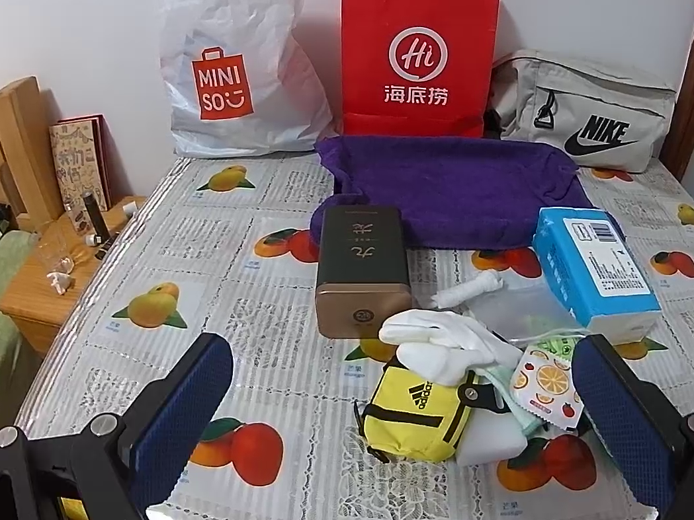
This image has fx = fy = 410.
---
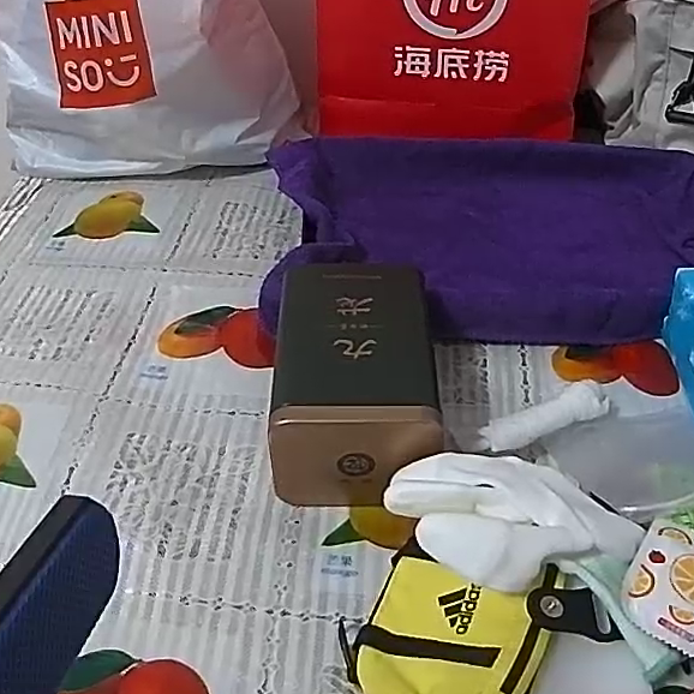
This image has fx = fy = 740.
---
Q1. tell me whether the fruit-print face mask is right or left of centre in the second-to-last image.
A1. right

